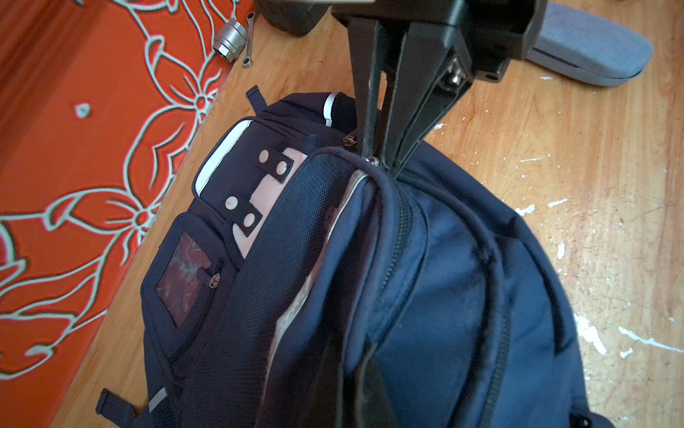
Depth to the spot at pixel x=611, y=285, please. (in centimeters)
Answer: 22.1
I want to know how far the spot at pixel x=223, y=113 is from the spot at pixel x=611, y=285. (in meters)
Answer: 0.578
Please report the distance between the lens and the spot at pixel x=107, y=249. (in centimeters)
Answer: 40.3
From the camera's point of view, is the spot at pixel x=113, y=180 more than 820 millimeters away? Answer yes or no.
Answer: No.
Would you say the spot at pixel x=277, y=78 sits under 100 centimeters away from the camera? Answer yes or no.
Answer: Yes.
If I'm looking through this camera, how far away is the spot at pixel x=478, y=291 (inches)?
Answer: 3.6
